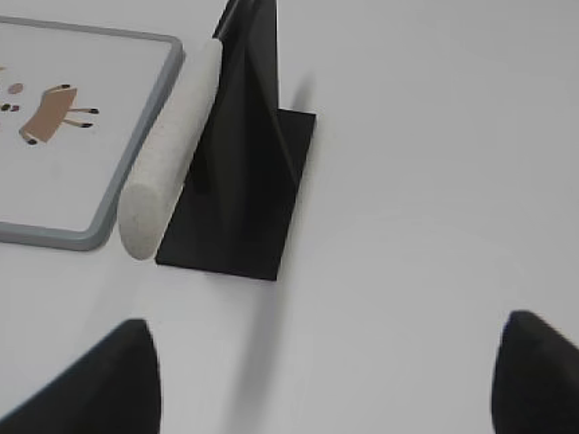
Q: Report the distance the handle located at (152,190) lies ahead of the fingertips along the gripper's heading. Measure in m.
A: About 0.147 m.
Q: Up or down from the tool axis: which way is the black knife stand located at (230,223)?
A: Move the gripper down.
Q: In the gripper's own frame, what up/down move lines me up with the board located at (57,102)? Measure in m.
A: The gripper should go 0.043 m down.
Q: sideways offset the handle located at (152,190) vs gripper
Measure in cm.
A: From here, 6.9 cm to the left.
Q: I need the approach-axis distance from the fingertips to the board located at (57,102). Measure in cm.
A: Around 39.3 cm to go.
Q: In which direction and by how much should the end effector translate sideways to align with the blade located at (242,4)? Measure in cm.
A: 4.6 cm to the left.
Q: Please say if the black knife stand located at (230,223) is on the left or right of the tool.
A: Looks like left.
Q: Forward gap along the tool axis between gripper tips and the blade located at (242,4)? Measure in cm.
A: I'd say 30.3 cm.
